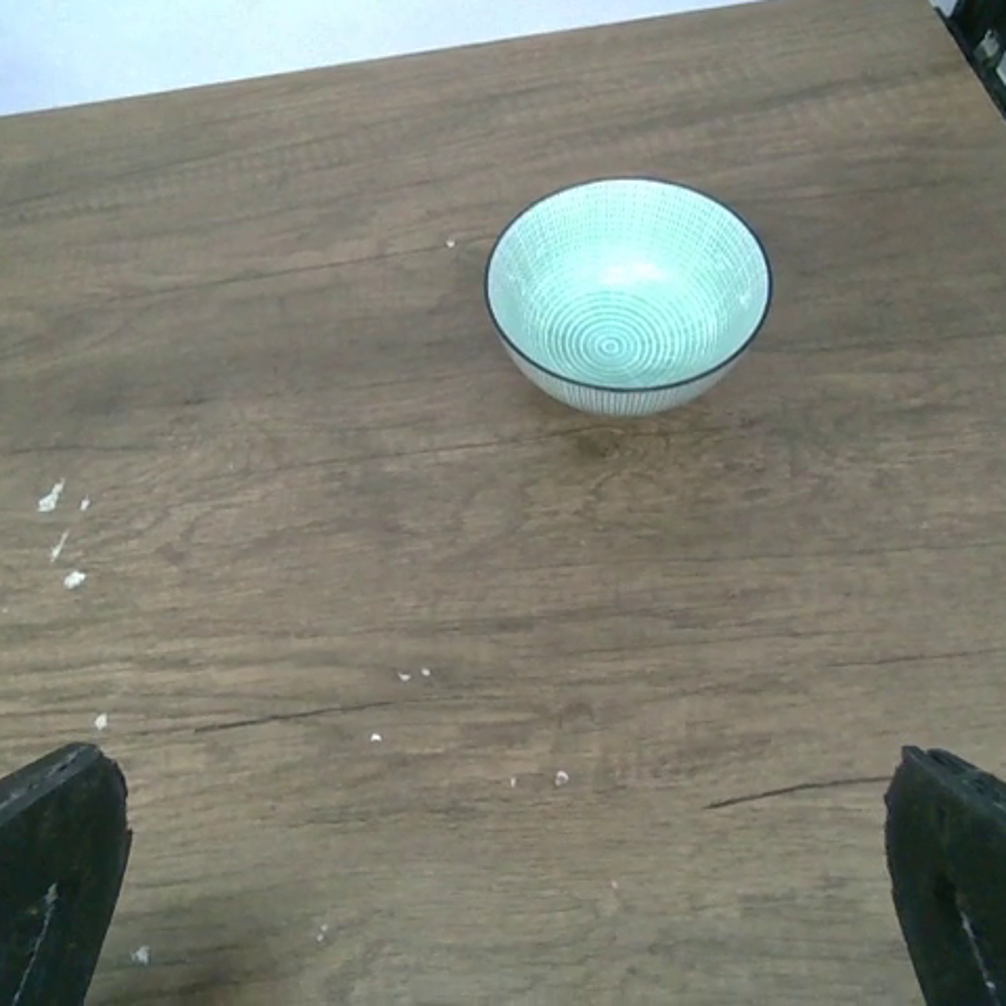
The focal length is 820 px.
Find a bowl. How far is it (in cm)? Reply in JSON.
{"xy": [629, 283], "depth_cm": 37.2}
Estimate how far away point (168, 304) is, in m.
0.42
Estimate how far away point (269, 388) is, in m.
0.39
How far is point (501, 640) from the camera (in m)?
0.32
